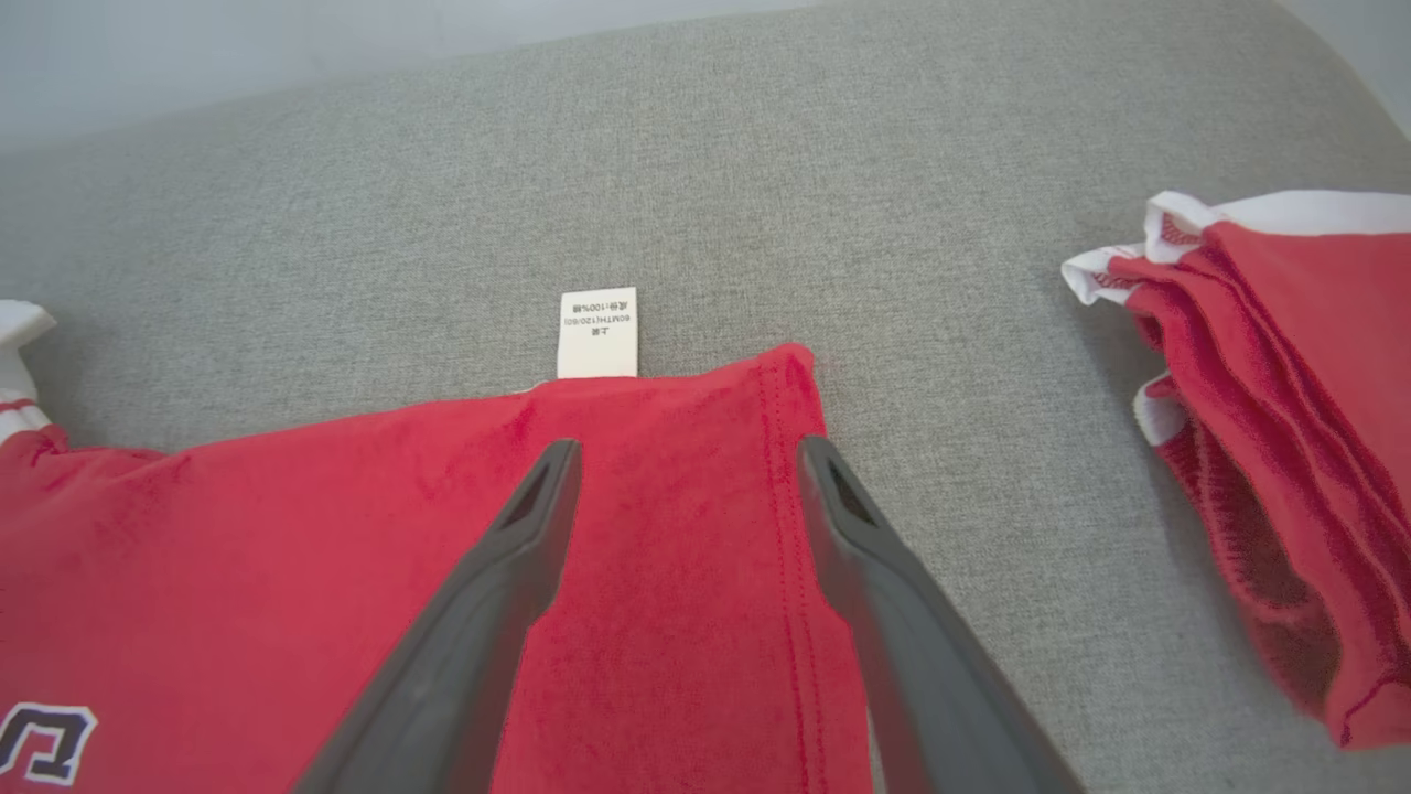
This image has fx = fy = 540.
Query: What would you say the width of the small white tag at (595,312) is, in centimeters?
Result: 2.6 cm
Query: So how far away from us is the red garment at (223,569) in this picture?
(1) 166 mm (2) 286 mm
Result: 1
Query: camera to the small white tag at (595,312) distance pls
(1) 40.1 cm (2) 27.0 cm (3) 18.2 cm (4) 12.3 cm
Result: 3
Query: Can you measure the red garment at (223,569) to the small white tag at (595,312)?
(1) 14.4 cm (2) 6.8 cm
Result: 1
